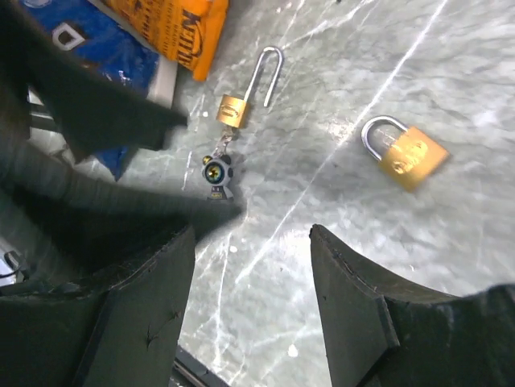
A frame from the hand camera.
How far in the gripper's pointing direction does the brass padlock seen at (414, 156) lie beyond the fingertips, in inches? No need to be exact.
3
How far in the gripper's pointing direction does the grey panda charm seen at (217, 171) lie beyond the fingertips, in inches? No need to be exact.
5
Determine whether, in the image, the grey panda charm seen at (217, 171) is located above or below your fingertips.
above
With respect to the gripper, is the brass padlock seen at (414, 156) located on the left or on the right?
right
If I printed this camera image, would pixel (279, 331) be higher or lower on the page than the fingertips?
lower
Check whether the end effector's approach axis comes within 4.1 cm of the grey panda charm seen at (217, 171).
no
